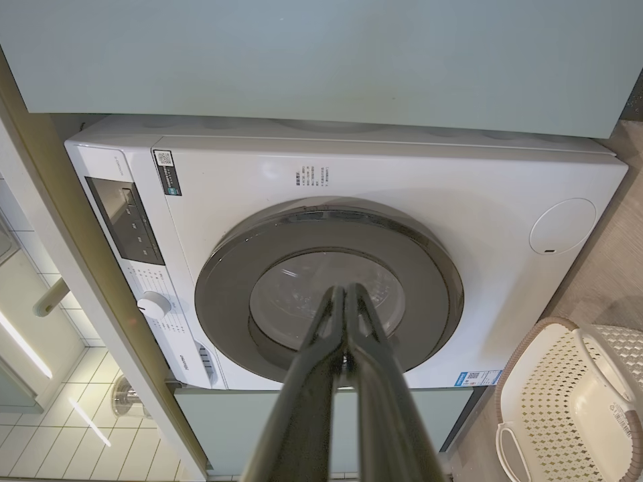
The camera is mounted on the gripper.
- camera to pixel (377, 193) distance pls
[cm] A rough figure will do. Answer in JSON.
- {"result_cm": 48}
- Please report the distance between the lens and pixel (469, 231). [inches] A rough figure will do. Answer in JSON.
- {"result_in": 21}
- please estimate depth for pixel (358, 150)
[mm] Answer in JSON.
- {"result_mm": 449}
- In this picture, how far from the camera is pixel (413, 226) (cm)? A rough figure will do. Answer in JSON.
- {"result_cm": 48}
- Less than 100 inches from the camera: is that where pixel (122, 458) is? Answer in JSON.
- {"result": true}
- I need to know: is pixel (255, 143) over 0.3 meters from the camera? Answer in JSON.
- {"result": true}
